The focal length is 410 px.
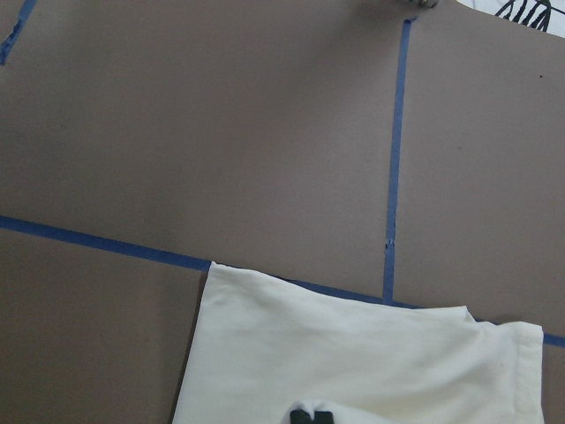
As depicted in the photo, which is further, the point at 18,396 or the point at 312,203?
the point at 312,203

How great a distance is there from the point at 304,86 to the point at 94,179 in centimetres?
23.1

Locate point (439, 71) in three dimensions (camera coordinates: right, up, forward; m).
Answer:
(0.185, 0.170, 0.487)

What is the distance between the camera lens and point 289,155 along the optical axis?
1.341ft

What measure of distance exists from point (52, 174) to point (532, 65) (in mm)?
567

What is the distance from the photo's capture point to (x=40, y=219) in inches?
13.50

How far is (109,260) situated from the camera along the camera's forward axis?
34.2cm

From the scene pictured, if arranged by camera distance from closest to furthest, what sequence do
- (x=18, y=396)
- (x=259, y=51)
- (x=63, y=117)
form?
(x=18, y=396), (x=63, y=117), (x=259, y=51)

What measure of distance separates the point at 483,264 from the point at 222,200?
26.6 cm

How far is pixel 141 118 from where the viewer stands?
0.392 m

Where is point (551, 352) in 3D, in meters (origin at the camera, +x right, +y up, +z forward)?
(0.258, -0.133, 0.393)

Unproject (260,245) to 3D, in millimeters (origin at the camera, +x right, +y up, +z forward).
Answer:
(-20, -28, 372)

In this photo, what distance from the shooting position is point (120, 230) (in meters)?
0.353

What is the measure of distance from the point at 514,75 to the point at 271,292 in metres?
0.414

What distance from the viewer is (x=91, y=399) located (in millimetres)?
306

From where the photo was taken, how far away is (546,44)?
540 millimetres

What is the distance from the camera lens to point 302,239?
1.251ft

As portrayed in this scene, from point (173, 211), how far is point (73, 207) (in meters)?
0.083

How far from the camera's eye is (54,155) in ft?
1.193

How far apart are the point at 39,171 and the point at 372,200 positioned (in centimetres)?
30.7

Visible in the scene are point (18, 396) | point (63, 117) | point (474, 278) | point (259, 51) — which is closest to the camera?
point (18, 396)

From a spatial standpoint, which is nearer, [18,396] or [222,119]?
[18,396]

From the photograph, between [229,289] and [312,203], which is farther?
[312,203]
